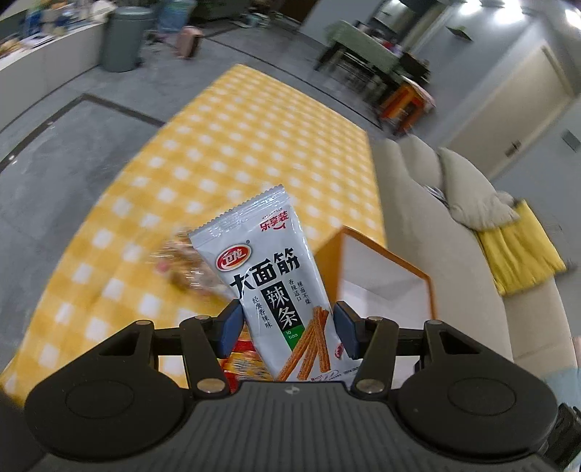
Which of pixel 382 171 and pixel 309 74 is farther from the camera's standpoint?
pixel 309 74

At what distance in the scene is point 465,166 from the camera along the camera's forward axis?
1.087 metres

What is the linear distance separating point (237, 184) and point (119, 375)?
482mm

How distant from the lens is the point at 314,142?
0.759 m

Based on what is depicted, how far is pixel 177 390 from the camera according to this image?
0.185 feet

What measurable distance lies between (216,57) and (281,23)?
3339 millimetres

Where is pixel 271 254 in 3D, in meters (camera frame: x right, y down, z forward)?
(-0.010, 0.006, 0.142)

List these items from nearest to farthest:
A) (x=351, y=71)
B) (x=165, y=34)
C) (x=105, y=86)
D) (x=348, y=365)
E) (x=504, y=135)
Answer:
(x=348, y=365) → (x=105, y=86) → (x=165, y=34) → (x=504, y=135) → (x=351, y=71)

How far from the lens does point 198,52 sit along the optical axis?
5.551ft

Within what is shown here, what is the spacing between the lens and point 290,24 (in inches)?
157.19

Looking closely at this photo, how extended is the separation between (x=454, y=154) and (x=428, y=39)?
11.492ft

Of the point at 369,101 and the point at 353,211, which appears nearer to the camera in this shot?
the point at 353,211

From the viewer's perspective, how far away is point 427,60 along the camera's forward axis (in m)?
2.746

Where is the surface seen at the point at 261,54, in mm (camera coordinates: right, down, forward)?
(-298, -1943, 2301)

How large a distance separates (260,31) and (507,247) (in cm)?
386.4

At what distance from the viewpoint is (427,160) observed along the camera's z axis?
1105mm

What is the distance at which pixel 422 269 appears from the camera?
74.8 centimetres
